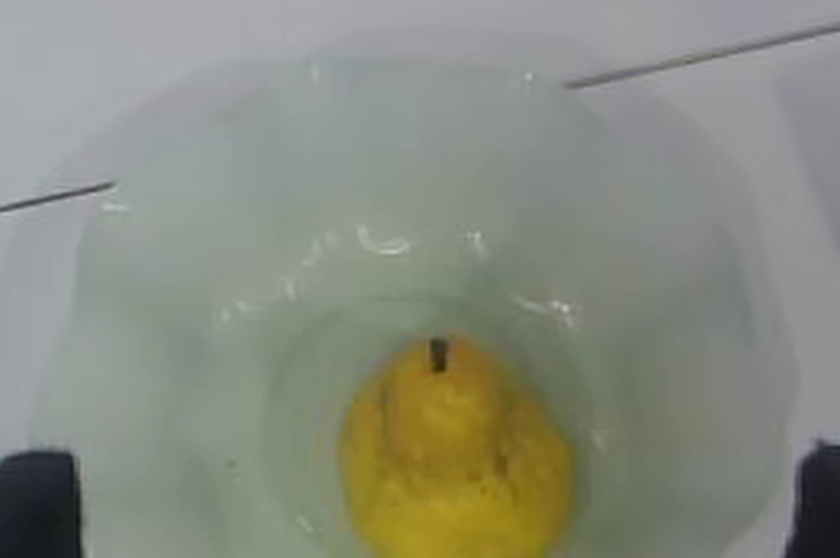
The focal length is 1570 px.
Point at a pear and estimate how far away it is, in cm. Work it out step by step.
Position in the image: (460, 463)
Endpoints: (375, 552), (532, 395)
Apparent size = sqrt((532 - 375)^2 + (552 - 395)^2) = 222 px
True size: about 6.4 cm
Distance from the camera = focal length * true size / apparent size = 1570 * 6.4 / 222 = 45.3 cm
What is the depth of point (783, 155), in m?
0.556
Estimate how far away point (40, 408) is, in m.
0.461
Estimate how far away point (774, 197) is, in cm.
54.9
